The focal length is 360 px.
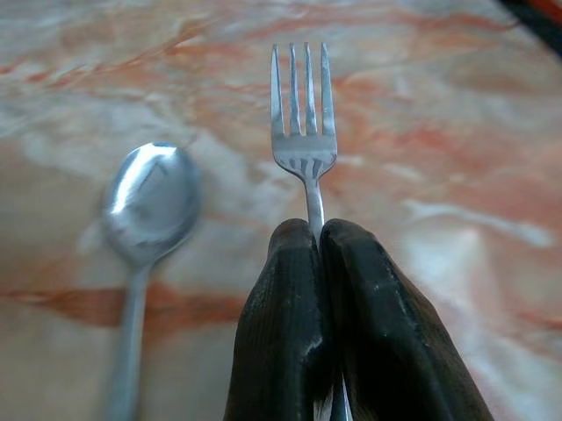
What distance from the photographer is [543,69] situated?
0.925 ft

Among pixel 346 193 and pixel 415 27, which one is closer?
pixel 346 193

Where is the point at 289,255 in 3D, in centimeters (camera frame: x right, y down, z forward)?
(0.1, 1.0, 7.4)

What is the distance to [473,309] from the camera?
130mm

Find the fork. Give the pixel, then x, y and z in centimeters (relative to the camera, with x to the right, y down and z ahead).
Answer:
(305, 152), at (0.9, -2.1, 13.5)

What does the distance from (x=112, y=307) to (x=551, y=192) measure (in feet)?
0.685

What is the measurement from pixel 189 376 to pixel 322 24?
11.72 inches

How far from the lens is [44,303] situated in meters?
0.118

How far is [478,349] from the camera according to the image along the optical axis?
11.9 cm

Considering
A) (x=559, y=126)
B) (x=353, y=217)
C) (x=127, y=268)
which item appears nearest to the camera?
(x=127, y=268)

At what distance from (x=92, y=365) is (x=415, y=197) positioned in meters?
0.146

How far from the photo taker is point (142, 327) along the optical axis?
0.115m

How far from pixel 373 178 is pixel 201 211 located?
0.281ft

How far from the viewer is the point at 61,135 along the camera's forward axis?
0.177 meters

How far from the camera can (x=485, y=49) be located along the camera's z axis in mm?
300

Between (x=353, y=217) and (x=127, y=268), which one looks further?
(x=353, y=217)

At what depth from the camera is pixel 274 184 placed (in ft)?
0.541

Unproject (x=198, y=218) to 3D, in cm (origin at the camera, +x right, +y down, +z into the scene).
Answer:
(-3.5, 0.5, 14.7)
